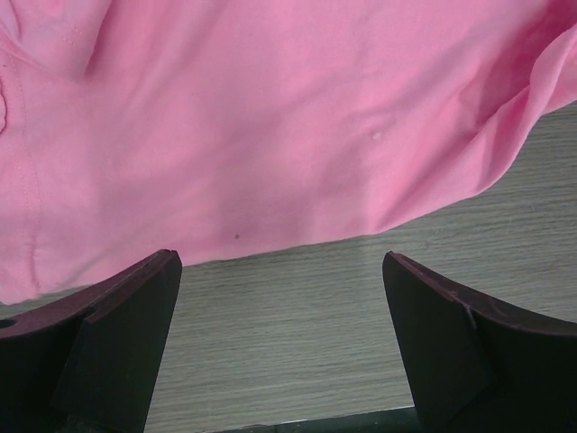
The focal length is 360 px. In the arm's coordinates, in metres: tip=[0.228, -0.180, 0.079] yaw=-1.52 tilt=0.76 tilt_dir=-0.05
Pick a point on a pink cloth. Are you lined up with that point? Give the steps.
Pink cloth: pixel (211, 130)
Spot straight below the gripper: (271, 236)
Gap right in the picture ≈ -0.034 m
Gap up in the picture ≈ 0.061 m
Picture right, in the arm's axes = (cos(yaw), sin(yaw)) = (cos(-1.52), sin(-1.52)) = (0.051, -0.999)
Picture up, in the arm's axes = (-sin(yaw), cos(yaw)) = (0.999, 0.051)
Move = gap right × picture right + gap up × picture up = -0.034 × (0.051, -0.999) + 0.061 × (0.999, 0.051) = (0.059, 0.037) m
Goal = tip + move = (0.228, -0.180) + (0.059, 0.037) = (0.287, -0.143) m
Distance to move = √(0.059² + 0.037²) = 0.070 m
Lined up (within 0.02 m)? 0.070 ≥ 0.02, so no
